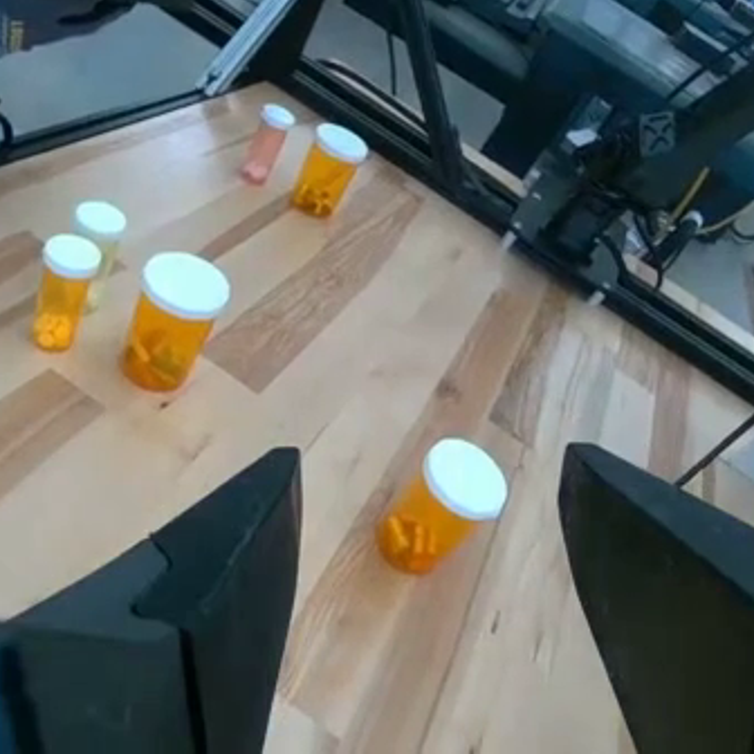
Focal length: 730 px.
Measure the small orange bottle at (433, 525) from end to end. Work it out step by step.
True size ≈ 7.7 cm
Endpoints: (402, 570), (484, 454)
Size in pixels = √((484 − 402)² + (570 − 454)²) = 142 px
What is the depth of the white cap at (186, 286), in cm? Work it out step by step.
True size ≈ 4.4 cm
Endpoints: (144, 272), (227, 300)
Size in pixels = √((227 − 144)² + (300 − 272)²) = 88 px
Depth = focal length × true size ÷ size in pixels = 730 × 4.4 ÷ 88 = 36.5 cm
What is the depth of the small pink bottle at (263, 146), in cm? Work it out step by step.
True size ≈ 6.4 cm
Endpoints: (247, 179), (282, 108)
Size in pixels = √((282 − 247)² + (179 − 108)²) = 79 px
Depth = focal length × true size ÷ size in pixels = 730 × 6.4 ÷ 79 = 59.1 cm
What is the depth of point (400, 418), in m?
0.480
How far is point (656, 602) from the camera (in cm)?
7.5
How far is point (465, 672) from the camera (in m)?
0.362
